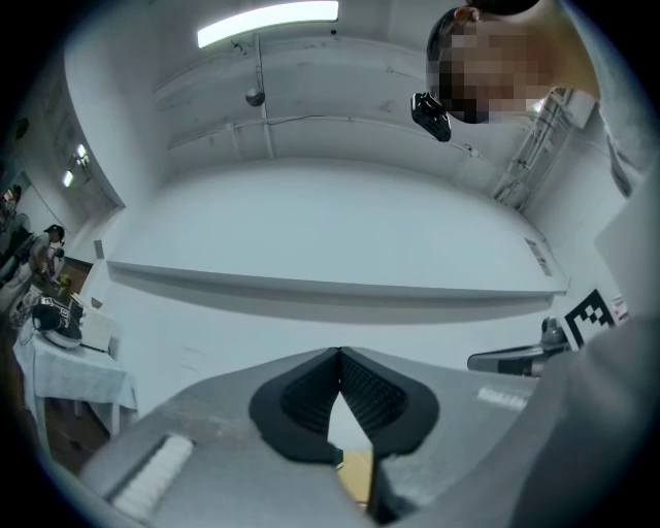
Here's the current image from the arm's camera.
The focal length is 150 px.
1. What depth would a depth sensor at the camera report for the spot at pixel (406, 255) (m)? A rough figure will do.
0.81 m.
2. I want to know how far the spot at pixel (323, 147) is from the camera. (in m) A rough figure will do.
1.43 m.
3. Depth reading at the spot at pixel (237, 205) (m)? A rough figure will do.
0.99 m.
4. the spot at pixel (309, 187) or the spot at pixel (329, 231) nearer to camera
The spot at pixel (329, 231).
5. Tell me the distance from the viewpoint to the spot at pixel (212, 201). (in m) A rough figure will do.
1.03 m.
